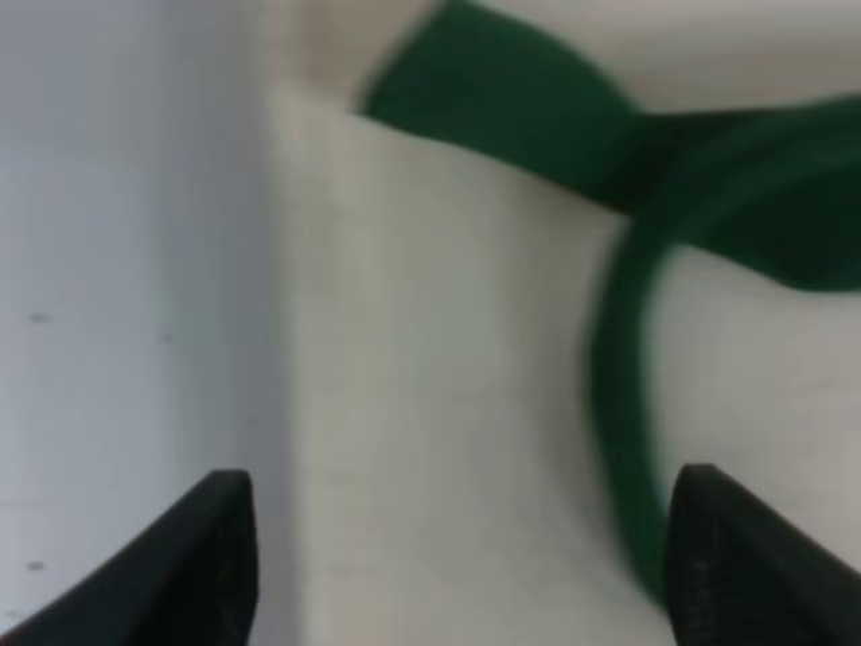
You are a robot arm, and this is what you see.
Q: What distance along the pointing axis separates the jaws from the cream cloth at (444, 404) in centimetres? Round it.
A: ~11cm
